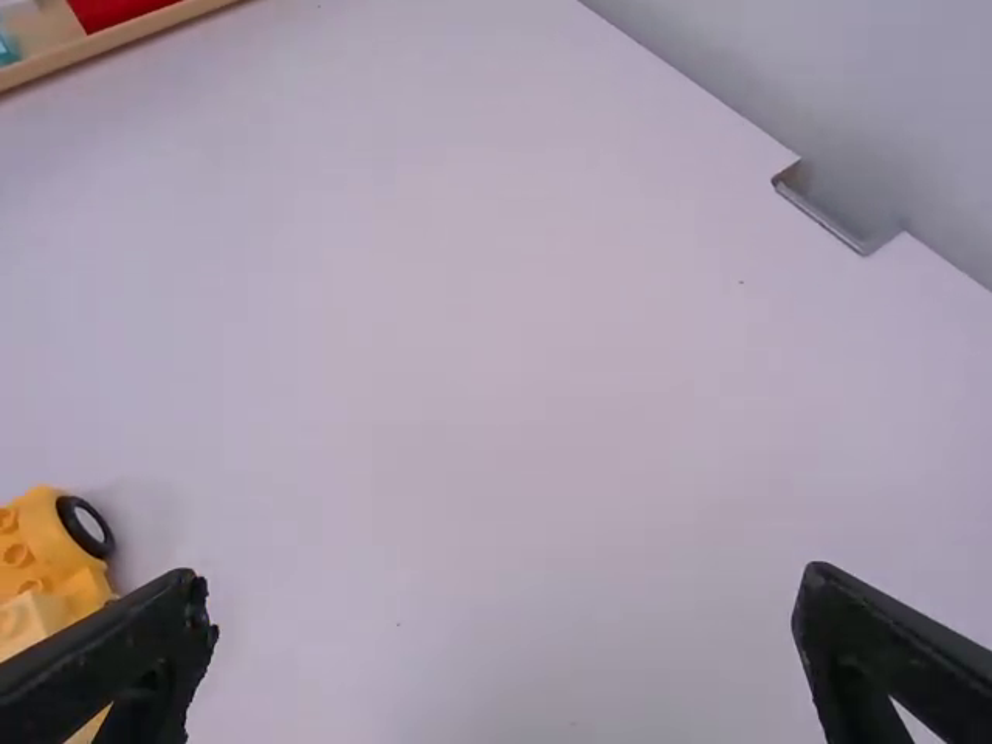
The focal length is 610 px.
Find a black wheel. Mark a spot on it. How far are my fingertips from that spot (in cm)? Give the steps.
Where the fingertips would meet: pixel (502, 601), depth ≈ 9.5 cm
Black wheel: pixel (84, 523), depth ≈ 22.8 cm
Forward = object depth − fingertip depth = 22.8 − 9.5 = 13.3 cm
Right of the fingertips ≈ -15.7 cm
Down from the fingertips ≈ 2.0 cm
Distance = √(forward² + right² + down²) = √(13.3² + (-15.7)² + 2.0²) = 20.7 cm
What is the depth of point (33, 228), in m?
0.317
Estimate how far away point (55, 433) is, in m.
0.260
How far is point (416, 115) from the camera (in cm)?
35.5
